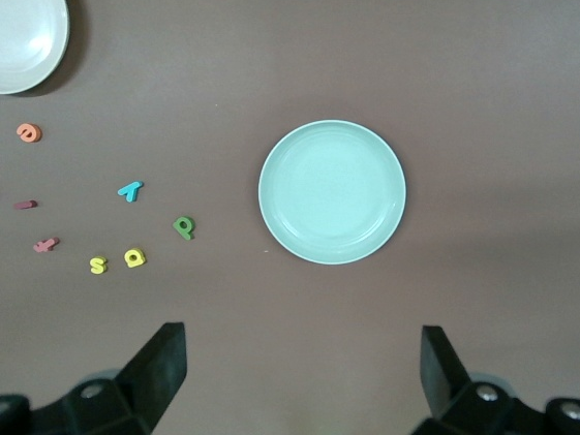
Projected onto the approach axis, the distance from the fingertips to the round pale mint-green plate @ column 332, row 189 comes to 39.9 centimeters.
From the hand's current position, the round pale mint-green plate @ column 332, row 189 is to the right.
